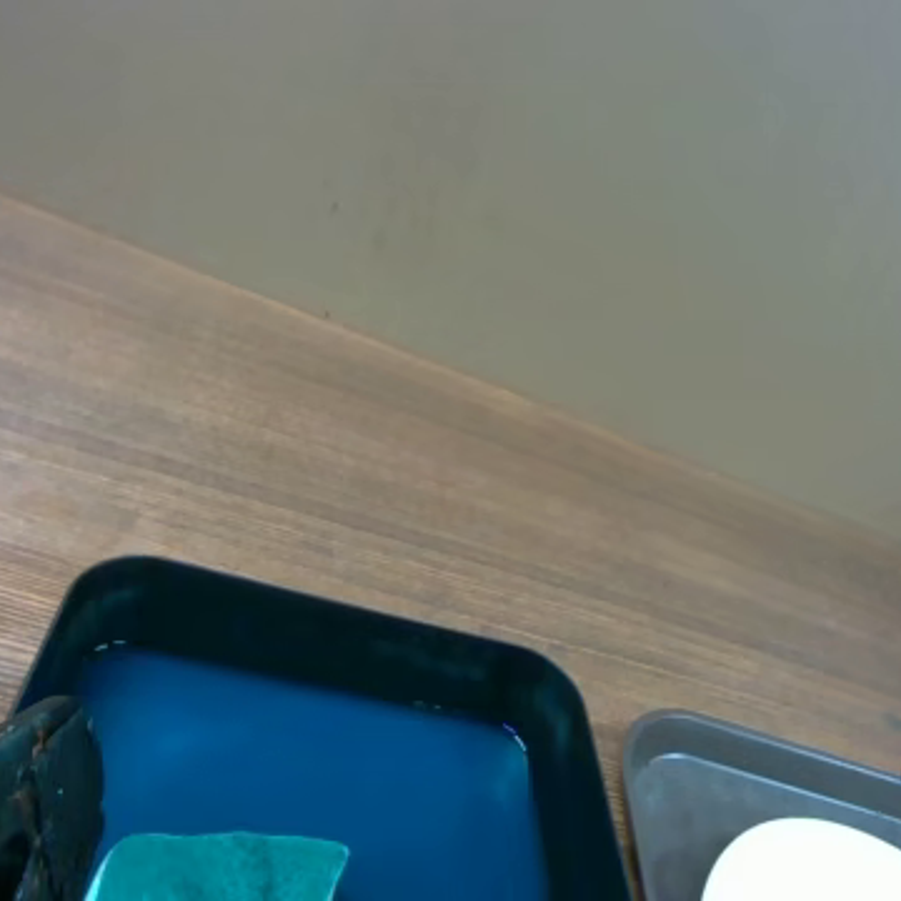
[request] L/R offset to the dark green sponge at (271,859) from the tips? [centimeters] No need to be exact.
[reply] left: 6
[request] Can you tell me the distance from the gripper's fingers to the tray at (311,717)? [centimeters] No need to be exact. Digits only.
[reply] 23
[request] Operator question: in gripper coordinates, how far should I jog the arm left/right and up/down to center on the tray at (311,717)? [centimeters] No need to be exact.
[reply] left: 7, down: 15
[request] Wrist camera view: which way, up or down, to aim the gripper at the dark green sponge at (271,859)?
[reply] down
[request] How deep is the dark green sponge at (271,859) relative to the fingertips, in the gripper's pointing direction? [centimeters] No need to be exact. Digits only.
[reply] 8
